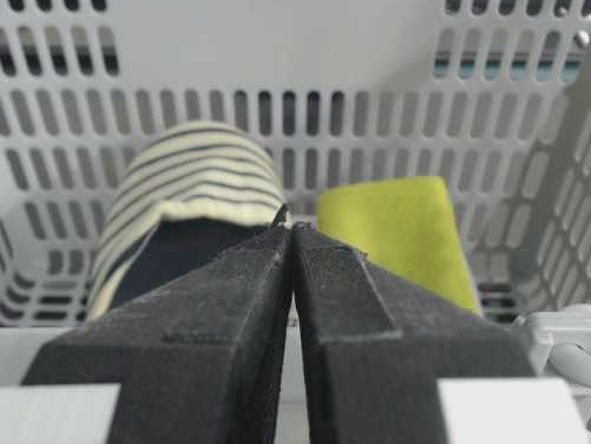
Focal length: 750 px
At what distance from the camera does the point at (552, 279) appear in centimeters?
50.3

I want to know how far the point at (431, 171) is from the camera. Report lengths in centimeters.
51.4

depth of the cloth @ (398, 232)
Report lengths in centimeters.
43.0

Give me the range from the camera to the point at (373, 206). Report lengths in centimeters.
44.7

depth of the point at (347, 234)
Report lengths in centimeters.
43.4

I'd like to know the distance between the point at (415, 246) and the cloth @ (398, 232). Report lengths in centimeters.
1.5

